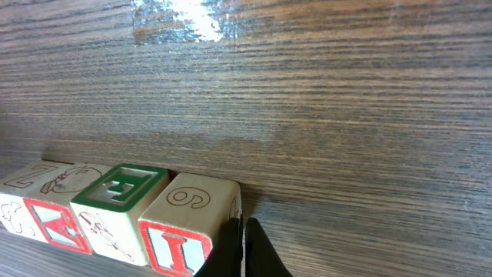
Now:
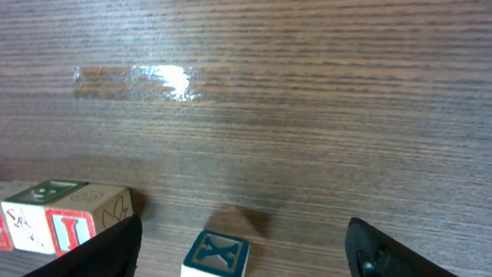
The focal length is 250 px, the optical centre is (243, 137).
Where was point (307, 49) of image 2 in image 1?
out of view
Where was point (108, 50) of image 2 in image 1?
out of view
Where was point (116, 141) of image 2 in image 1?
[204, 109]
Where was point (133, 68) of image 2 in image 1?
out of view
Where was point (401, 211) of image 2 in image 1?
out of view
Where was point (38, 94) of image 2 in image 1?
[84, 43]
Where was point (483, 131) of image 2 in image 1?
out of view
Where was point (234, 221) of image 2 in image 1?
[393, 224]
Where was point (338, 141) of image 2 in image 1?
out of view
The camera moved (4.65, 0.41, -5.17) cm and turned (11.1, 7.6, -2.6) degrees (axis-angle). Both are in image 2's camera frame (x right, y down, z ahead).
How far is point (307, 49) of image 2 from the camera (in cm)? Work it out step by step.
In image 1: out of view, so can't triangulate
Depth by eye: about 11.2 cm
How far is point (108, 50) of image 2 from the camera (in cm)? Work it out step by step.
In image 1: out of view, so can't triangulate
Depth by eye: about 13.1 cm
